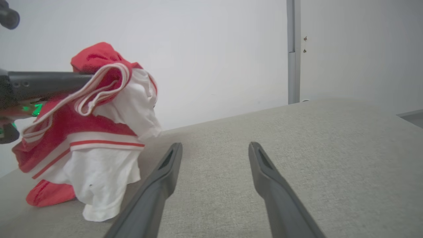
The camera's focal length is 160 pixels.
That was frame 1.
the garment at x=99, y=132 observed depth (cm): 18.7
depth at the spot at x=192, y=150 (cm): 31.5
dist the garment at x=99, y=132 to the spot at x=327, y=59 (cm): 72.3
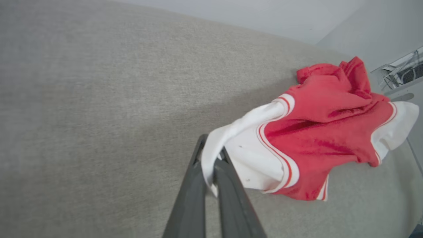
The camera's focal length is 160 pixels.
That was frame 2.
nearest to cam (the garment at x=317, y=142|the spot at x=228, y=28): garment at x=317, y=142
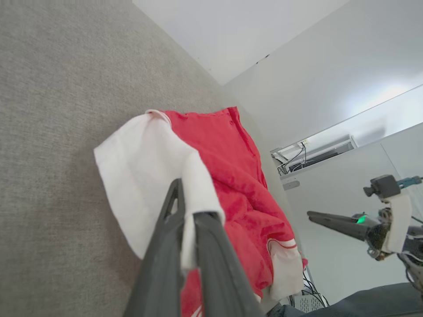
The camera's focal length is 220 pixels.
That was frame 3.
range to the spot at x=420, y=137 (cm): 124.4
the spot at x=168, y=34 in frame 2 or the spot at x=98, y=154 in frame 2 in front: spot at x=98, y=154 in frame 2
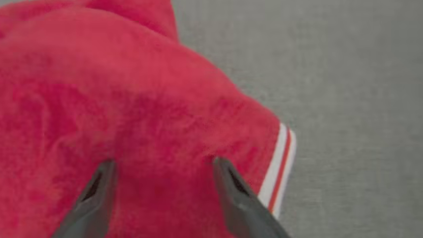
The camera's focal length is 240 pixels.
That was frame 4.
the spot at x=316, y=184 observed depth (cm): 16.8
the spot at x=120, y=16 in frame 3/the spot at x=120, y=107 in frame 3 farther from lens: spot at x=120, y=16 in frame 3
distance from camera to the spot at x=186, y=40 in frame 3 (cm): 59.6
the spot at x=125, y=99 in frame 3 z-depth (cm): 18.8
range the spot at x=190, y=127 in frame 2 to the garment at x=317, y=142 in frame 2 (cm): 16.3
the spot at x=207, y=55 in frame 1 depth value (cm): 52.1
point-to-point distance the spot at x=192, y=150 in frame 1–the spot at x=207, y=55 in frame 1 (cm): 33.4
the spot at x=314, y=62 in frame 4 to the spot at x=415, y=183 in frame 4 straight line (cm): 11.4
